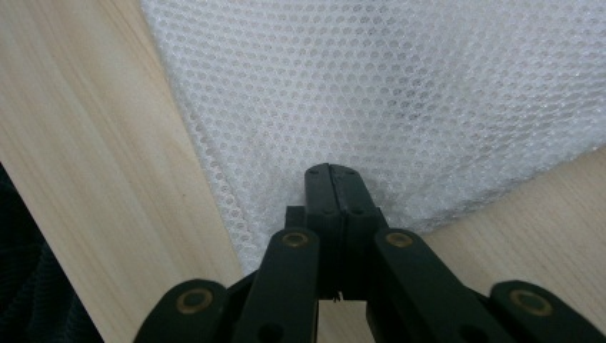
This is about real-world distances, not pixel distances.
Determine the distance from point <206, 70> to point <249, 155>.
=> 1.4 inches
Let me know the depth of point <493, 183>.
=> 3.6 inches
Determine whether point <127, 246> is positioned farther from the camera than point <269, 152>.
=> Yep
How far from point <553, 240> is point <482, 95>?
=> 2.2 inches
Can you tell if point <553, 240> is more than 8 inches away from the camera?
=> Nope
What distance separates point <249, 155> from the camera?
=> 4.0 inches
